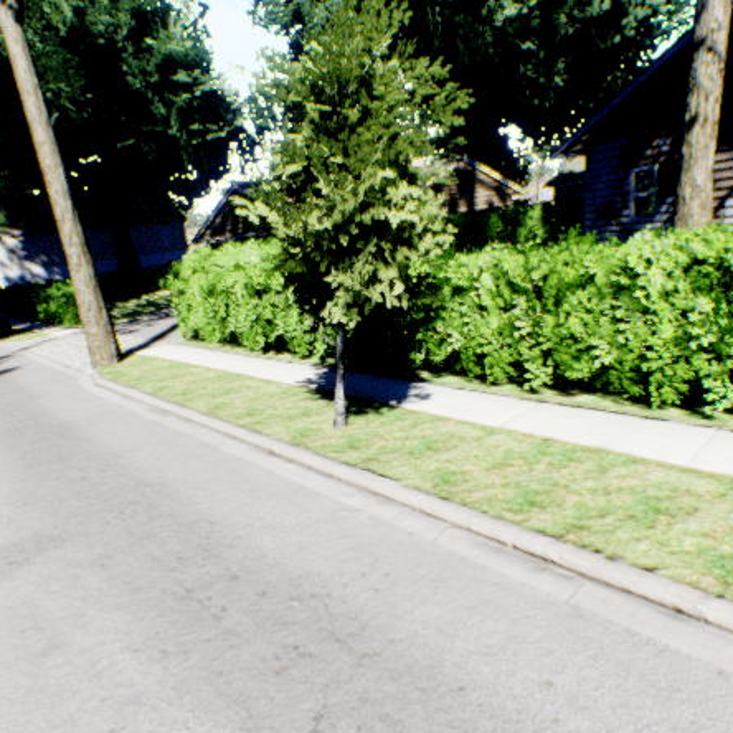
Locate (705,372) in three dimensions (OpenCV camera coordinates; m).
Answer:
(4.19, 0.09, 6.65)

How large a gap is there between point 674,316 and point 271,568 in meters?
5.73

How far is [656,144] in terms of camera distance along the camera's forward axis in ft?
52.6

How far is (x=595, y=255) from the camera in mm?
7499

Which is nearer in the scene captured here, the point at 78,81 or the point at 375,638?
the point at 375,638

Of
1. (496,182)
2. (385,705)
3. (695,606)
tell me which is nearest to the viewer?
(385,705)

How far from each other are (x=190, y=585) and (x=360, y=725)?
222 cm

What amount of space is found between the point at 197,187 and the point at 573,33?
33.9 meters

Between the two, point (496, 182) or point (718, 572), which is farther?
point (496, 182)

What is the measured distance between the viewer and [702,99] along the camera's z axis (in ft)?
35.6

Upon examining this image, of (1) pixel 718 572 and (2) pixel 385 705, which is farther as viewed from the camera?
(1) pixel 718 572

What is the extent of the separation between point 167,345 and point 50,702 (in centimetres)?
1489

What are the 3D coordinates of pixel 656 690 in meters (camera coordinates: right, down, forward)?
(1.74, 1.96, 3.11)

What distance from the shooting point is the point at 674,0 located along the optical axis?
36774 mm

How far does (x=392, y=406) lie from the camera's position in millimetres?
8464

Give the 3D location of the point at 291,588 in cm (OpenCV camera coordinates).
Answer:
(-65, 193, 445)

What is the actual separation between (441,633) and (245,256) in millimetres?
15812

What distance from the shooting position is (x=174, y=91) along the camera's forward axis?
42167 millimetres

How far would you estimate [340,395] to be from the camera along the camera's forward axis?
762cm

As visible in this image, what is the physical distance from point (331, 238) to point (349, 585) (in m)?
3.79

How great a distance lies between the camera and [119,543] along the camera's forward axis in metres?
5.51

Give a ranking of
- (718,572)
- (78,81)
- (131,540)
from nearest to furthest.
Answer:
(718,572)
(131,540)
(78,81)

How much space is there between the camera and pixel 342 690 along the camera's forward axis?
3.35m
